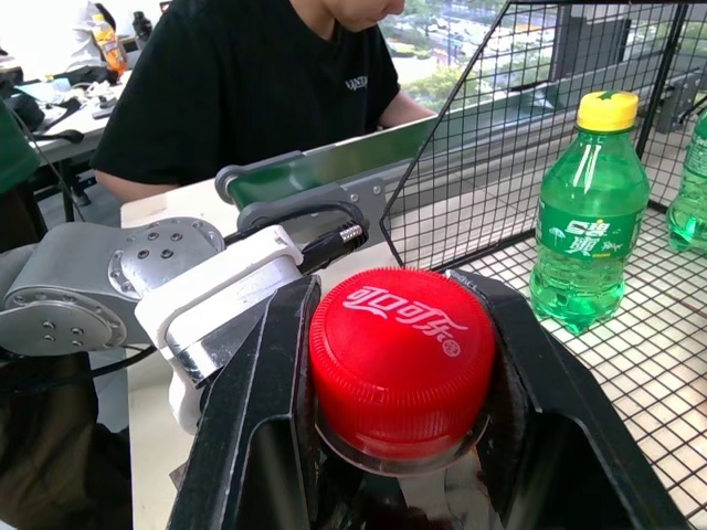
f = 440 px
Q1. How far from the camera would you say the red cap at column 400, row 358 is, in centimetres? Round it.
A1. 7 cm

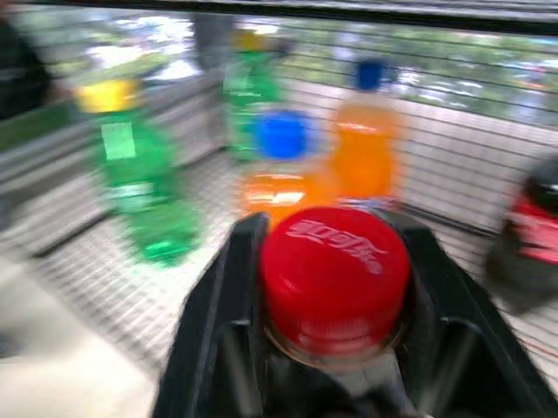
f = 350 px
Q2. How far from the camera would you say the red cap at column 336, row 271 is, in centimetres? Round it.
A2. 6 cm

